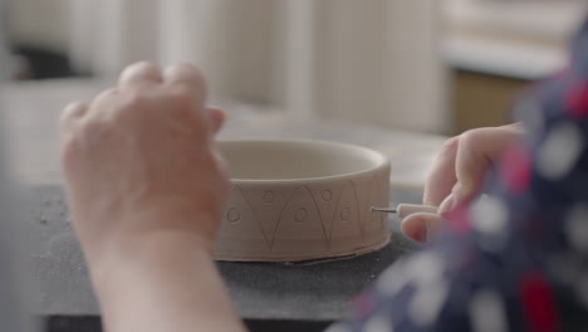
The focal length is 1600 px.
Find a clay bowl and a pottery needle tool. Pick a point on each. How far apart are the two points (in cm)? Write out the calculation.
Clay bowl: at (302, 201), depth ≈ 108.3 cm
Pottery needle tool: at (407, 209), depth ≈ 110.1 cm
Offset in the image plane ≈ 7.3 cm
Depth offset = 110.1 − 108.3 = 1.8 cm
Total distance = √(offset in the image plane² + depth offset²) = √(7.3² + 1.8²) = 7.5 cm
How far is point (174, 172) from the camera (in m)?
0.938
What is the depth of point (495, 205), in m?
0.762
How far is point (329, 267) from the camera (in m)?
1.069
